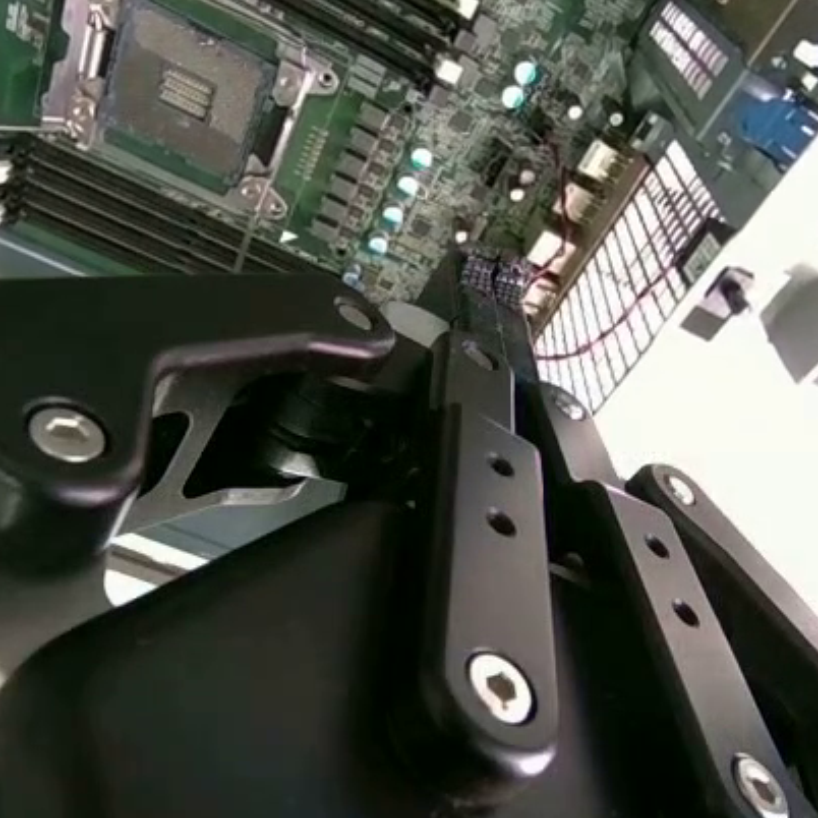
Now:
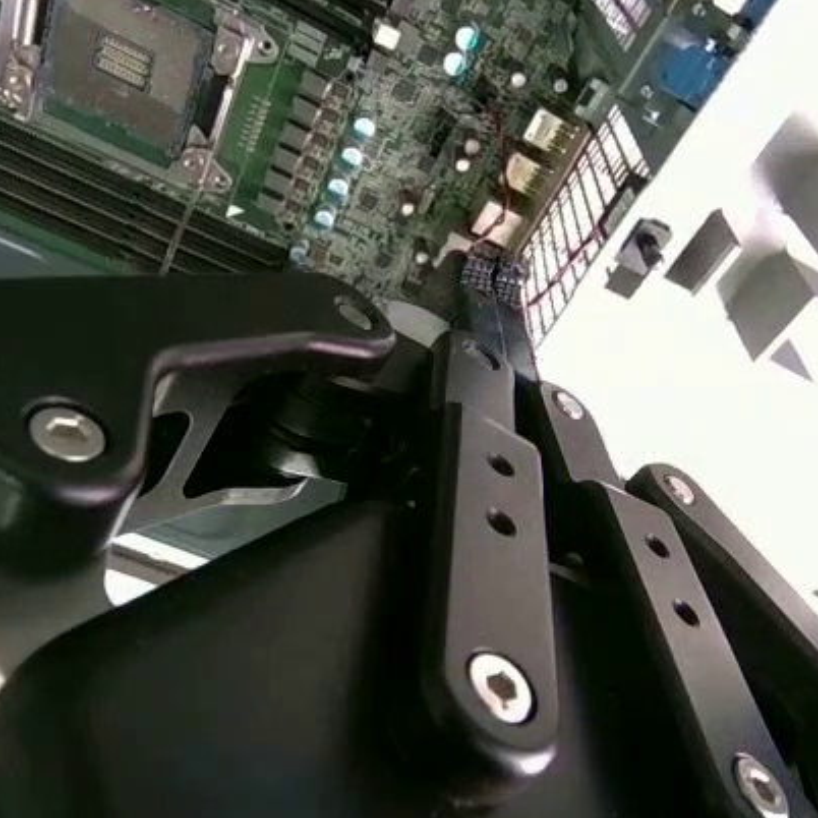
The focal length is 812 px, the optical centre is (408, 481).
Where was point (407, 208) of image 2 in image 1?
[461, 236]
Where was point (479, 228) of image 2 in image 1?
[538, 259]
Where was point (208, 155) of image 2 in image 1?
[266, 183]
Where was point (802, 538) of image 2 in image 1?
out of view
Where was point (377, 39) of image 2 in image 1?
[439, 74]
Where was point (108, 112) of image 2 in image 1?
[169, 142]
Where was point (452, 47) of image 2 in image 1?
[511, 81]
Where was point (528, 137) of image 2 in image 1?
[582, 168]
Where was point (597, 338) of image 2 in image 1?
[671, 377]
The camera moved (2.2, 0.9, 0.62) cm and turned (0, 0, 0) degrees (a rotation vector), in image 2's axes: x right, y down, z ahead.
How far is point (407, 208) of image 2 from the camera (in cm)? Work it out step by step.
Same point in image 1: (461, 236)
Lens distortion: small
Corrected for the turn = (461, 236) rotated by (0, 0, 0) degrees = (461, 236)
Disparity in x = 461 - 407 = 54 px
Pixels from centre = 461 - 408 = 53 px
Depth = (focal length · move right - pixels from centre · move ahead) / disparity = (812 · 2.2 - 53 · 0.62) / 54 = (1786.4 - 32.86) / 54 = 1753.54 / 54 = 32.5 cm
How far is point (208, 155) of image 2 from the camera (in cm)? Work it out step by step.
Same point in image 1: (266, 183)
Lens distortion: small
Corrected for the turn = (266, 183) rotated by (0, 0, 0) degrees = (266, 183)
Disparity in x = 266 - 208 = 58 px
Pixels from centre = 266 - 408 = -142 px
Depth = (focal length · move right - pixels from centre · move ahead) / disparity = (812 · 2.2 - (-142) · 0.62) / 58 = (1786.4 - (-88.04)) / 58 = 1874.44 / 58 = 32.3 cm
